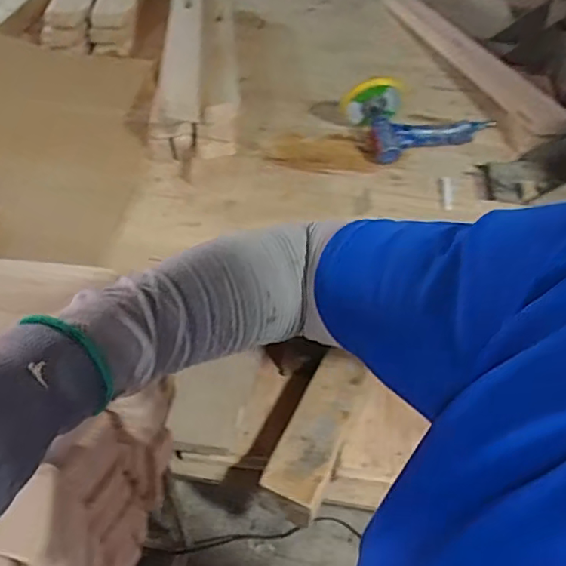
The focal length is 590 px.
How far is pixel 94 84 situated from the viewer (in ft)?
3.57

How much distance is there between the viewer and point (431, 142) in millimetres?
1124

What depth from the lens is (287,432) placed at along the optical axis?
3.997ft

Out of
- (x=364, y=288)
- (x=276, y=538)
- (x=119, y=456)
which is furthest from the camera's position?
(x=276, y=538)

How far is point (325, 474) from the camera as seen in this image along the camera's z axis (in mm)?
1138

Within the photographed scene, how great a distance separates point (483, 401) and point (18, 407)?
7.64 inches

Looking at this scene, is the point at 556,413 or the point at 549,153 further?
the point at 549,153

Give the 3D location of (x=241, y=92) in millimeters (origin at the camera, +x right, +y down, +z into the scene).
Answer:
(-90, -416, 1281)

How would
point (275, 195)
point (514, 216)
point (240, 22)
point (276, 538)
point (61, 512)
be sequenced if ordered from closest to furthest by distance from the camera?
point (514, 216), point (61, 512), point (275, 195), point (276, 538), point (240, 22)

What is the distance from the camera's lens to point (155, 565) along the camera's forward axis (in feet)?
4.29

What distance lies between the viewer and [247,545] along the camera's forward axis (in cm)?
140.0

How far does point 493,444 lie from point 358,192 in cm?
80.2

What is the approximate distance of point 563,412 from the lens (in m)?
0.24

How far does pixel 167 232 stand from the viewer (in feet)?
2.98

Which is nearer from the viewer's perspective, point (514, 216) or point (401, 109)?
point (514, 216)

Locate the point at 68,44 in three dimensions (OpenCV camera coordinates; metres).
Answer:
(-0.477, -0.529, 1.304)

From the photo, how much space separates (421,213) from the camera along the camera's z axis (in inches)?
39.81

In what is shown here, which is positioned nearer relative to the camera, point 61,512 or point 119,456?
point 61,512

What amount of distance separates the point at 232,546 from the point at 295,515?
1.203ft

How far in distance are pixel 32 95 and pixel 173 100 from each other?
0.38 metres

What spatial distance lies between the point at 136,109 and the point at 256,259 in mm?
825

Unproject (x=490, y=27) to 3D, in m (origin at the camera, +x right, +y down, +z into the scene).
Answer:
(0.772, -0.948, 2.180)

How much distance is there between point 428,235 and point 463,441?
0.368 feet
